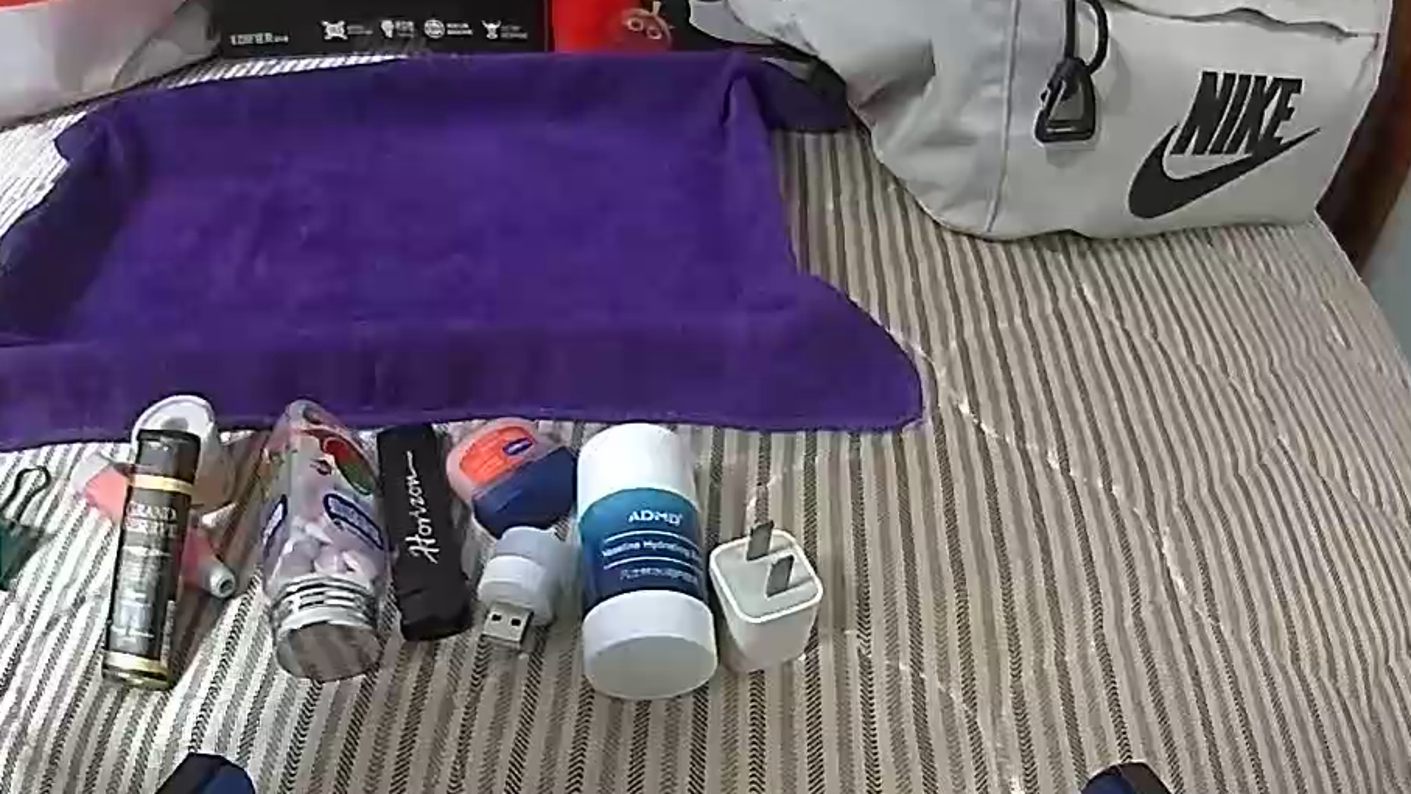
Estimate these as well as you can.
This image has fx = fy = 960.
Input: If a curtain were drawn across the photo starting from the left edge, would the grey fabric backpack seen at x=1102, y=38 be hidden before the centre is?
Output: No.
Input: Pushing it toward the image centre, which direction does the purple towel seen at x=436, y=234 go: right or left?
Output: Right.
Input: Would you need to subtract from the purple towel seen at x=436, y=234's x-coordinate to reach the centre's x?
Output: No.
